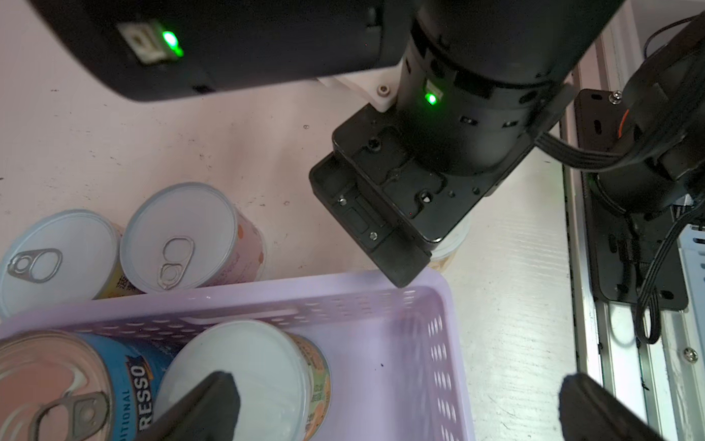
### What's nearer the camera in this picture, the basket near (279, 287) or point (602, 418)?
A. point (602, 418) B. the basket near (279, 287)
A.

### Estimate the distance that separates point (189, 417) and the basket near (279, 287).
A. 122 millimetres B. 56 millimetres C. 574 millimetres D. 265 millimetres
A.

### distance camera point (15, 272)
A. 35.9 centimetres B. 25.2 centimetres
B.

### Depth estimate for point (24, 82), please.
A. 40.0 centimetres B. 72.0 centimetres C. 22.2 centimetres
A.

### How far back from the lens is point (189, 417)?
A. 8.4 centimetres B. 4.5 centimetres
A.

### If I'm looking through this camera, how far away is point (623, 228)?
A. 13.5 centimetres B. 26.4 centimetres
B.

